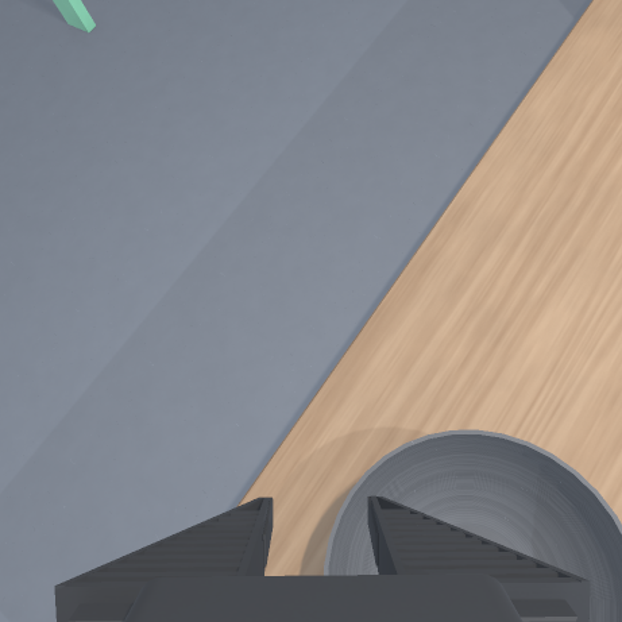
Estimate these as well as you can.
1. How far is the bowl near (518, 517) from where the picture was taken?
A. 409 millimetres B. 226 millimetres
A. 409 millimetres
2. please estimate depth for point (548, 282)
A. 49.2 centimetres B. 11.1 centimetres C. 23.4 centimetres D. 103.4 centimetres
A. 49.2 centimetres
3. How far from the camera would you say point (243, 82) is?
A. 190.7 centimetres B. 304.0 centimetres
A. 190.7 centimetres
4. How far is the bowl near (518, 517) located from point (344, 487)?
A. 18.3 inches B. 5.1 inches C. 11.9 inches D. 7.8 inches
B. 5.1 inches
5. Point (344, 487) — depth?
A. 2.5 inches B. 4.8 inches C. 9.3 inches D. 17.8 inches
D. 17.8 inches
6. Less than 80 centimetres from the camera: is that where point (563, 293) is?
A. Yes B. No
A. Yes
